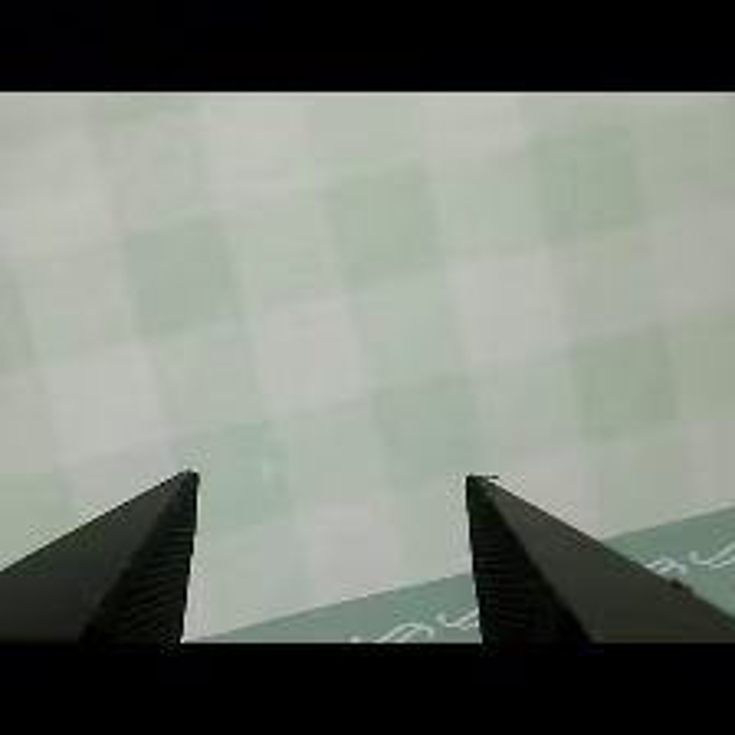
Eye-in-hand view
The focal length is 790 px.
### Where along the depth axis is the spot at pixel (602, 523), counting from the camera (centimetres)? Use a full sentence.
Along the camera's viewing axis, the spot at pixel (602, 523) is 31.6 centimetres out.

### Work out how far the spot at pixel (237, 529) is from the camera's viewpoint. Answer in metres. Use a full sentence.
The camera is separated from the spot at pixel (237, 529) by 0.308 metres.

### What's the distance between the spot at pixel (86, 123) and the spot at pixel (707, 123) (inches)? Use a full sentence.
The distance of the spot at pixel (86, 123) from the spot at pixel (707, 123) is about 9.1 inches.

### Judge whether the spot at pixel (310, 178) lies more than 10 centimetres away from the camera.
yep

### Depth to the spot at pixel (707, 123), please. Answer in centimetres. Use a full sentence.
The range from the camera to the spot at pixel (707, 123) is 30.0 centimetres.

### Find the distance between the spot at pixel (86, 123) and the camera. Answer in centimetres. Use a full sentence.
The z-distance from the camera to the spot at pixel (86, 123) is 28.7 centimetres.

